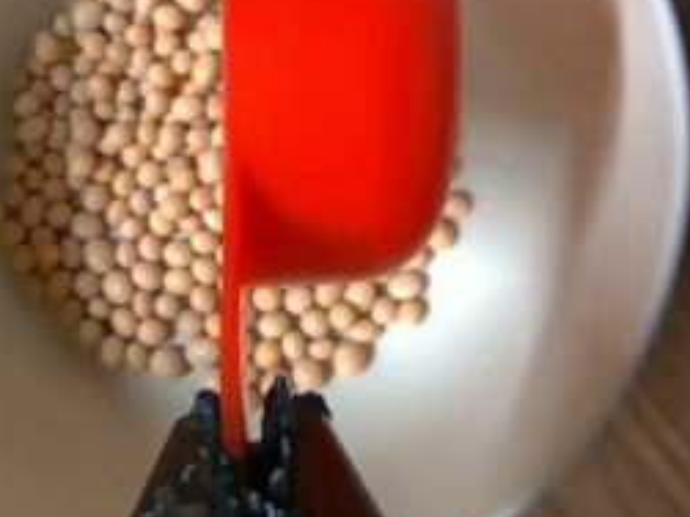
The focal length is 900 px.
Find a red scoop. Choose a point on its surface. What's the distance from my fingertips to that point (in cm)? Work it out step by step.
Where the fingertips would meet: at (223, 491), depth ≈ 9.5 cm
Red scoop: at (339, 34), depth ≈ 10.3 cm
Forward = object depth − fingertip depth = 10.3 − 9.5 = 0.8 cm
Right of the fingertips ≈ 1.3 cm
Down from the fingertips ≈ -5.0 cm
Distance = √(forward² + right² + down²) = √(0.8² + 1.3² + (-5.0)²) = 5.2 cm
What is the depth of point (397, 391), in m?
0.191
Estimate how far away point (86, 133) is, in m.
0.215
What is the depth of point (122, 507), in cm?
17.5
